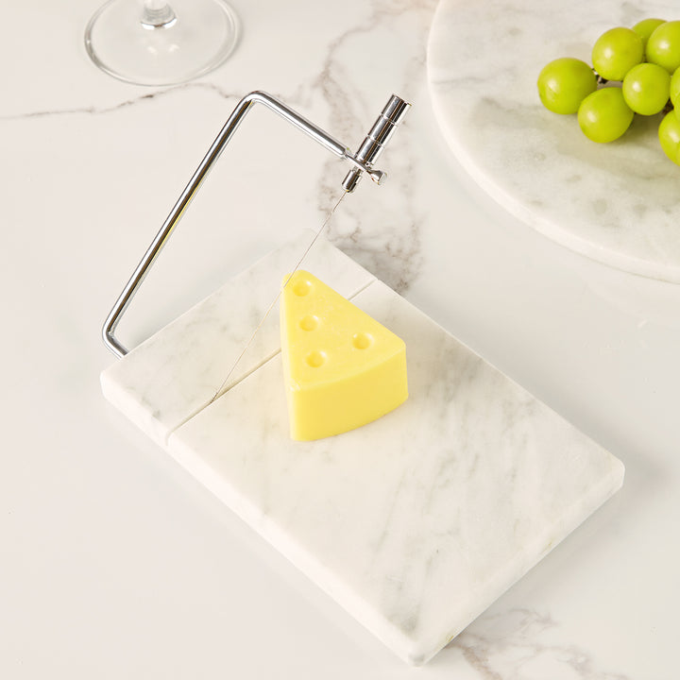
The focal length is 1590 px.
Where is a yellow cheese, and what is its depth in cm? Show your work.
Location: (335, 362)
Endpoints: (299, 271), (360, 424)
Size in the image = √((360 − 299)² + (424 − 271)²) = 165 px
Actual size ≈ 5.8 cm
Distance from the camera = focal length × actual size ÷ size in the image = 1590 × 5.8 ÷ 165 = 55.9 cm
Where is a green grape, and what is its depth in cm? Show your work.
Location: (566, 84)
Endpoints: (543, 103), (588, 66)
Size in the image = √((588 − 543)² + (103 − 66)²) = 58 px
Actual size ≈ 2.4 cm
Distance from the camera = focal length × actual size ÷ size in the image = 1590 × 2.4 ÷ 58 = 65.8 cm
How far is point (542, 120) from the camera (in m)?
0.683
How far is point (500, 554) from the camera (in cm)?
53.5
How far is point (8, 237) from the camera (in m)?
0.663
